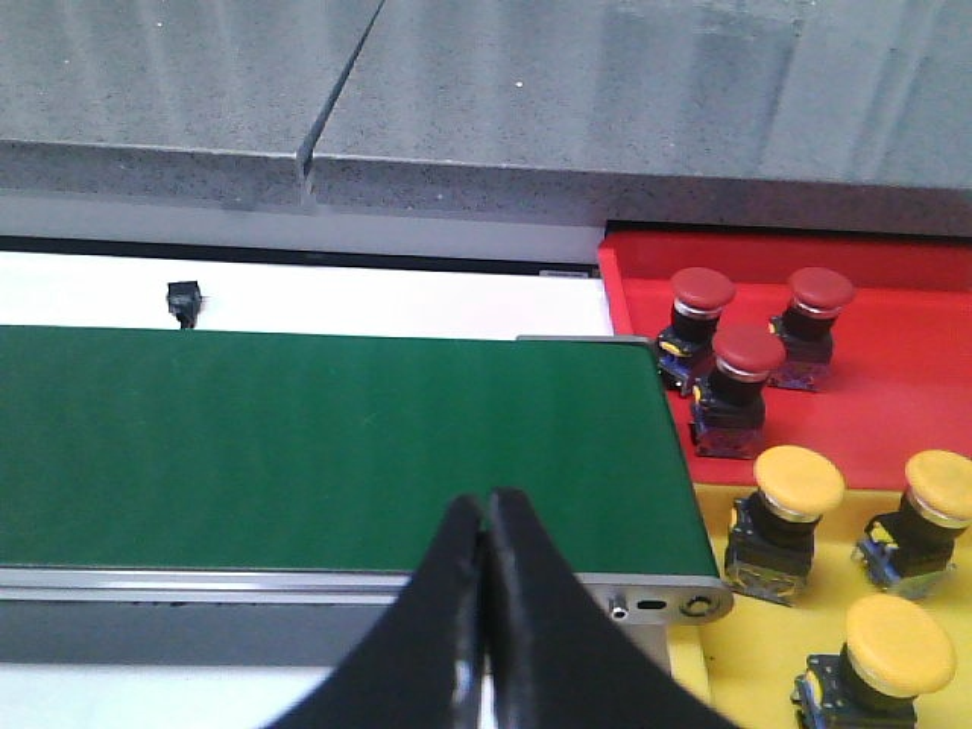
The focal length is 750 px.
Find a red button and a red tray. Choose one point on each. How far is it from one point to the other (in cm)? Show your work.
Red button: at (703, 289), depth ≈ 44.6 cm
Red tray: at (896, 401), depth ≈ 48.6 cm
Offset across the image ≈ 15.2 cm
Depth offset = 48.6 - 44.6 = 4.0 cm
Distance = √(offset across the image² + depth offset²) = √(15.2² + 4.0²) = 15.7 cm
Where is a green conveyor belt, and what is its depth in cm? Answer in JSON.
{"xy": [160, 448], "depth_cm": 34.1}
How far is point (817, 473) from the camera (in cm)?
33.4
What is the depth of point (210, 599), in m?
0.30
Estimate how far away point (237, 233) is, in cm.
58.1
